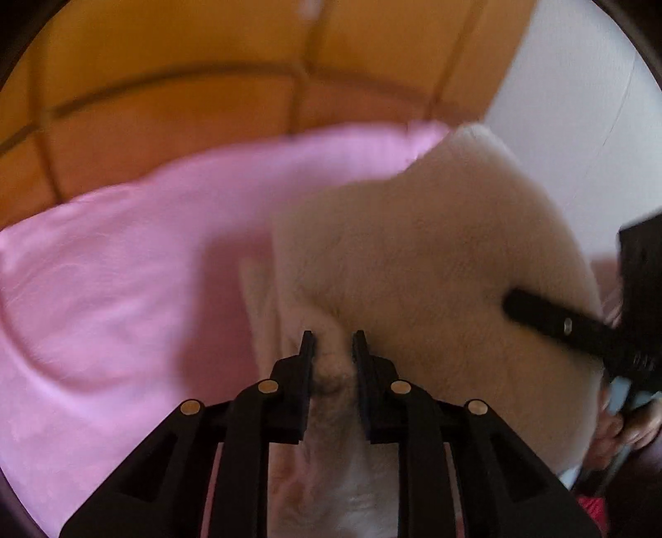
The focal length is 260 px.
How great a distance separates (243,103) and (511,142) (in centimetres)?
85.8

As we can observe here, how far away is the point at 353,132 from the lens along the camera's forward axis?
388 mm

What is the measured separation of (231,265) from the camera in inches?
8.07

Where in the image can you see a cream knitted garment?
[435, 257]

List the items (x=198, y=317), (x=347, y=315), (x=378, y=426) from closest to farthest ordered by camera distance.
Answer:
(x=378, y=426) → (x=347, y=315) → (x=198, y=317)

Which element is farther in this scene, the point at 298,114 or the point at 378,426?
the point at 298,114

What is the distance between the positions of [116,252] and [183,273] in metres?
0.08

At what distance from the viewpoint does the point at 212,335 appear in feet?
0.54

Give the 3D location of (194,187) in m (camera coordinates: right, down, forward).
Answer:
(-0.161, -0.104, 0.251)

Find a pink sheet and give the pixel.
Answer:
(104, 269)

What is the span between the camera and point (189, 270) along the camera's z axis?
190 mm

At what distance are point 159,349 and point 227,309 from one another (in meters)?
0.06

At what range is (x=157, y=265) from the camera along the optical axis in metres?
0.18

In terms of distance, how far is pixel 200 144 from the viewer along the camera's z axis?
293 mm

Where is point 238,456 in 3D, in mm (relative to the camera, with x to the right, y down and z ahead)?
(-23, 43, 47)

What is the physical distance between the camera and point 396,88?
399 mm

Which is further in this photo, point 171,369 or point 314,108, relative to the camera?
point 314,108

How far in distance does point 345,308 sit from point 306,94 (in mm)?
366

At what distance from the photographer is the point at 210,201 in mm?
242

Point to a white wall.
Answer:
(579, 104)
